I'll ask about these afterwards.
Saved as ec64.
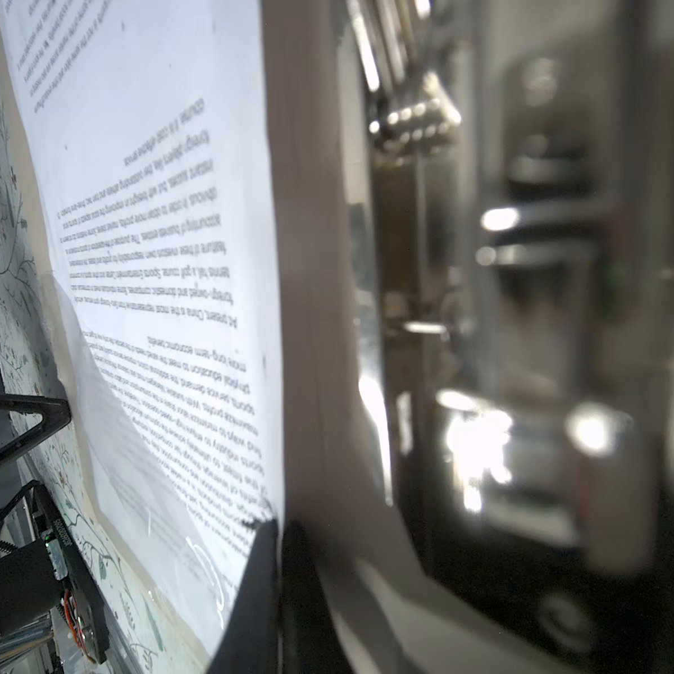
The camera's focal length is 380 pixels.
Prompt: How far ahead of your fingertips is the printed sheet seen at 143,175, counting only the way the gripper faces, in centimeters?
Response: 5.0

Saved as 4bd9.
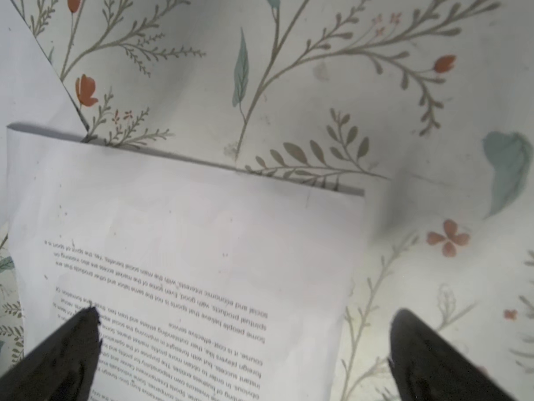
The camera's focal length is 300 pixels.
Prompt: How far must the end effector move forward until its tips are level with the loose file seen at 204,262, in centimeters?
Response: 5.0

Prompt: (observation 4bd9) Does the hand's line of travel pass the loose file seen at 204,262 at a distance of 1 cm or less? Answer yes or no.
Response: no

